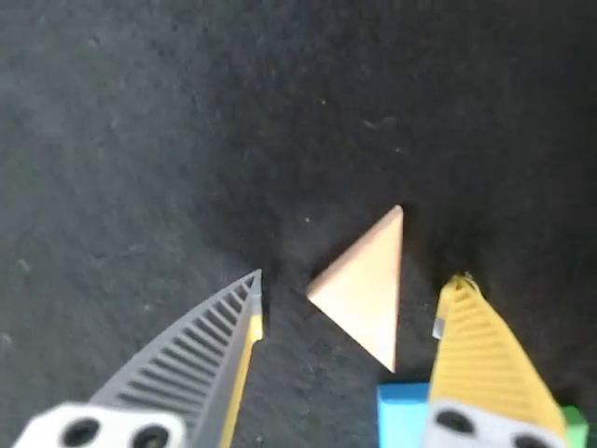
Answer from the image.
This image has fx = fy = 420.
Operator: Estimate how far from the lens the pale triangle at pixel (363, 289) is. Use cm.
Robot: about 12.1 cm
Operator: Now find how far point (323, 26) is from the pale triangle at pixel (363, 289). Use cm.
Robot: about 7.1 cm
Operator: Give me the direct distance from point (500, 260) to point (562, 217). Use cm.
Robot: about 2.0 cm
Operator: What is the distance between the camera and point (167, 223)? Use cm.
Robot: about 13.0 cm
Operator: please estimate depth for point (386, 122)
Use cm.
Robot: about 11.2 cm
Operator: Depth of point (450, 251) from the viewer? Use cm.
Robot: about 12.2 cm
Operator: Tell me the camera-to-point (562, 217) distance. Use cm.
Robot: about 11.4 cm
